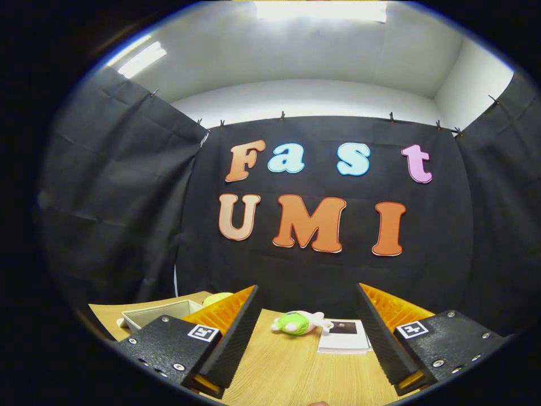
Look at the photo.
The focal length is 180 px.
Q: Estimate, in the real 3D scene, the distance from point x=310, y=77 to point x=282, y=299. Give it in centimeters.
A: 266.0 cm
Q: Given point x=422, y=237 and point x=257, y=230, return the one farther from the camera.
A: Point x=257, y=230
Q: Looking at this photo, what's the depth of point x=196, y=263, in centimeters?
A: 110.1 cm
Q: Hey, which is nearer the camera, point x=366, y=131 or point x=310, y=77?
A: Point x=366, y=131
